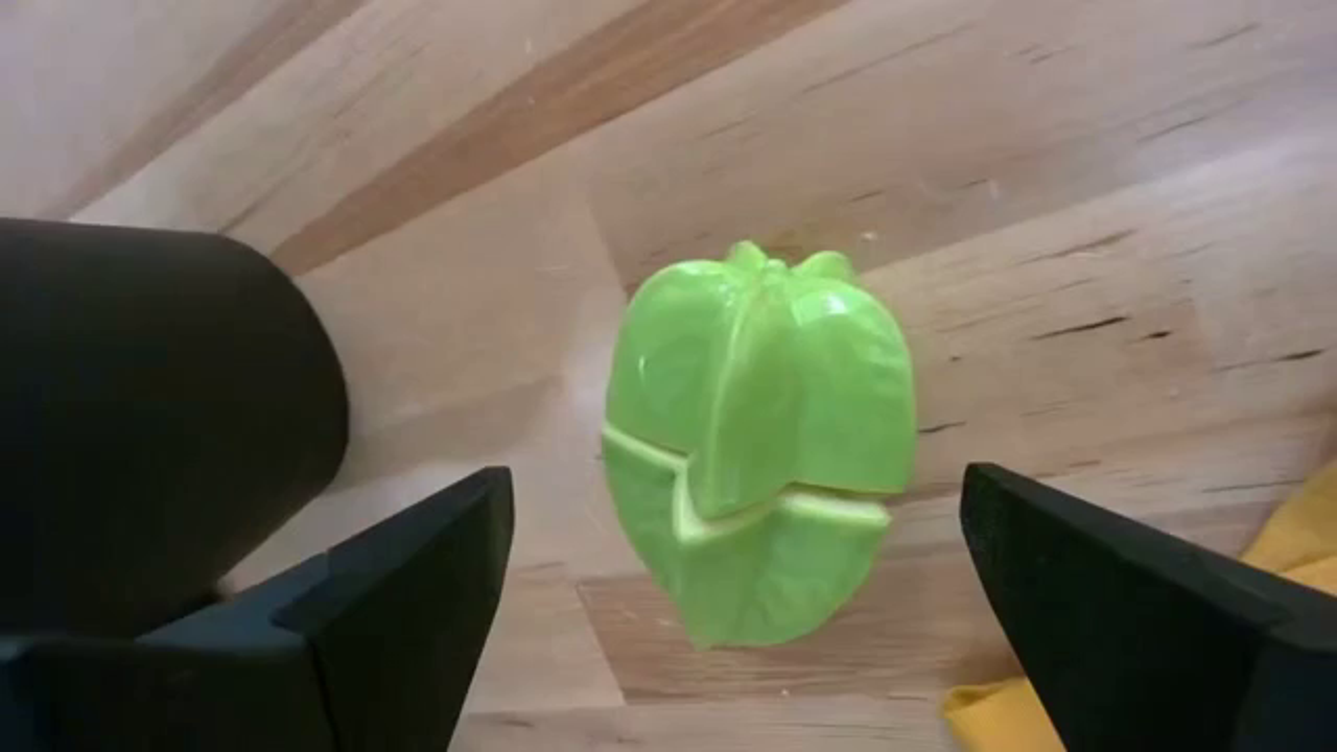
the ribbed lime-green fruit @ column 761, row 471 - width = 0.052 m
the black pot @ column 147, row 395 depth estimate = 0.128 m
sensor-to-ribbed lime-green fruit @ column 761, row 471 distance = 0.102 m
